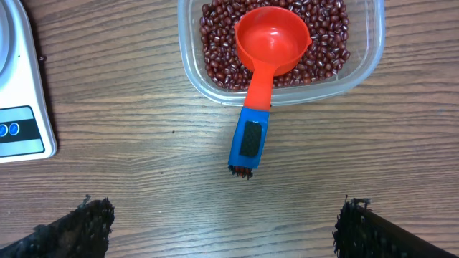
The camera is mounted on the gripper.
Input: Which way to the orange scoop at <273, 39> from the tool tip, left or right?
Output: right
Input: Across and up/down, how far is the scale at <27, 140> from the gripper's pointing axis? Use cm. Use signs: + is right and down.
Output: -23, 5
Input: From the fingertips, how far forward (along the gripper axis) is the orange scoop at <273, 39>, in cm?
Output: 17
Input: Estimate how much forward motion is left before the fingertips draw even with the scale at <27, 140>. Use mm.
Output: 161
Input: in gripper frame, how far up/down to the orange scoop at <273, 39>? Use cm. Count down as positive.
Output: -6
